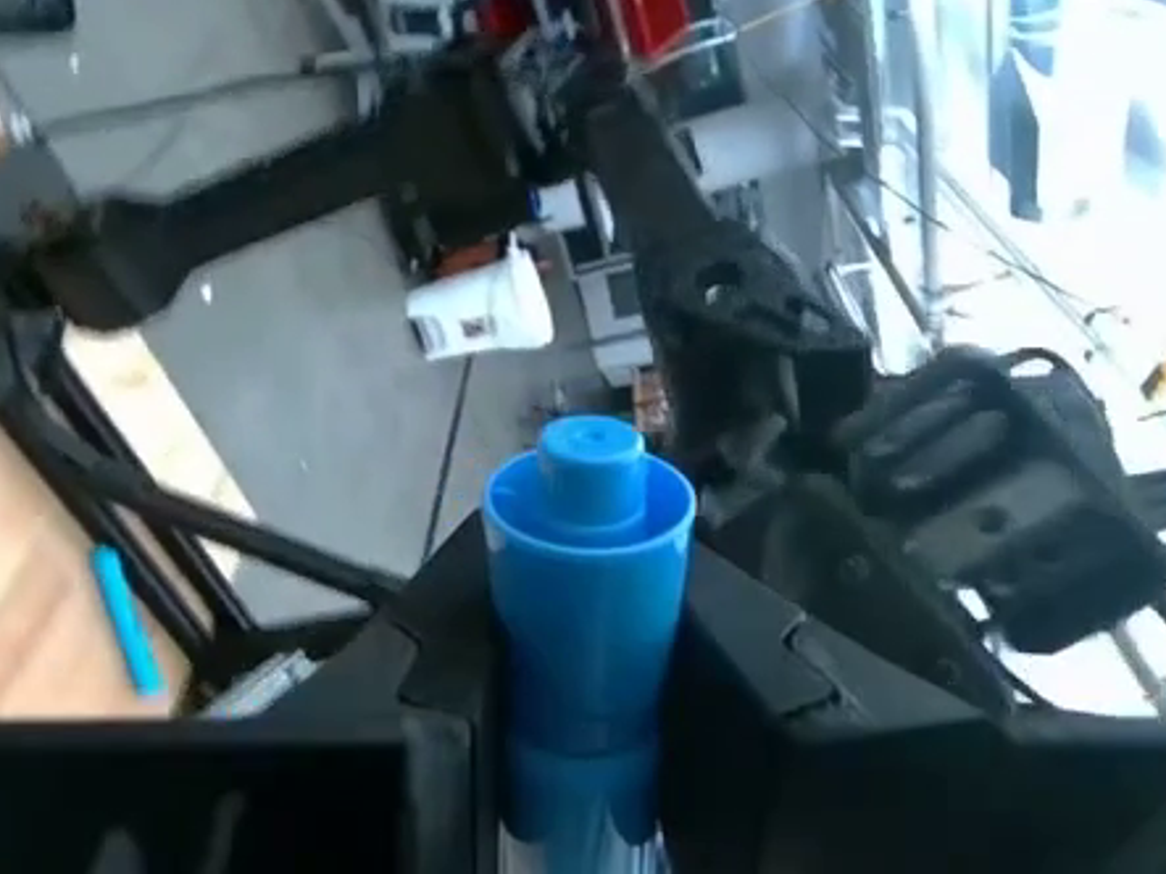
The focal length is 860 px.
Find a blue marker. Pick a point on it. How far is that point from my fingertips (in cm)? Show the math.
Where the fingertips would meet: at (570, 557), depth ≈ 11.0 cm
Blue marker: at (106, 562), depth ≈ 65.7 cm
Forward = object depth - fingertip depth = 65.7 - 11.0 = 54.7 cm
Right of the fingertips ≈ -30.8 cm
Down from the fingertips ≈ 10.0 cm
Total distance = sqrt(forward^2 + right^2 + down^2) = sqrt(54.7^2 + (-30.8)^2 + 10.0^2) = 63.6 cm
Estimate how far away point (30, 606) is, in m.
0.59
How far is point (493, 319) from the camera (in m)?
4.08
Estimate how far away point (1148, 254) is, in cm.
313.0
